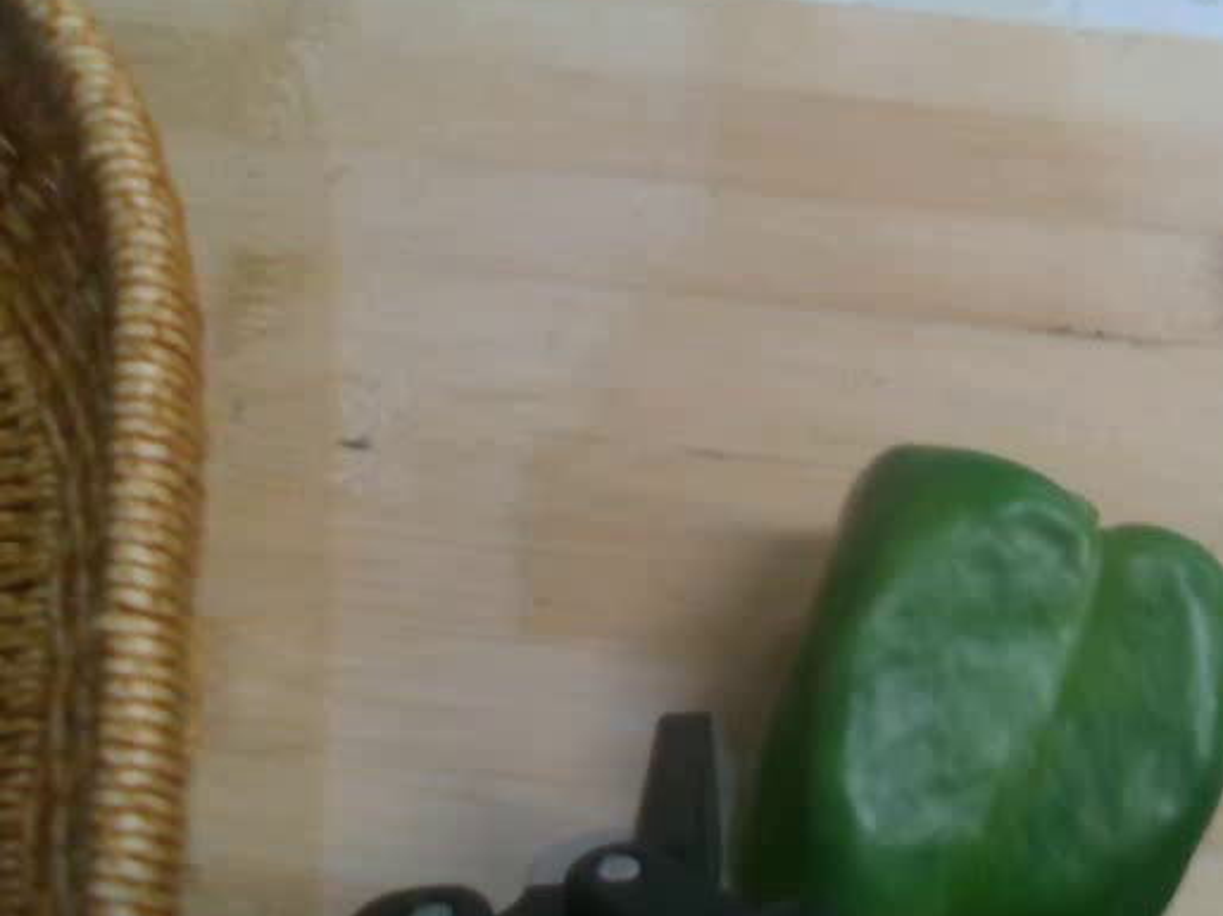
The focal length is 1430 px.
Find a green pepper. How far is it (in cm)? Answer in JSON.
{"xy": [1002, 738], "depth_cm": 20.1}
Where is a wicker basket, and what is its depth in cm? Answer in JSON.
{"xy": [134, 550], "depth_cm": 18.0}
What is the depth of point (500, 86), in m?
0.294
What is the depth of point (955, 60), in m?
0.301
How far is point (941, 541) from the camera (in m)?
0.210
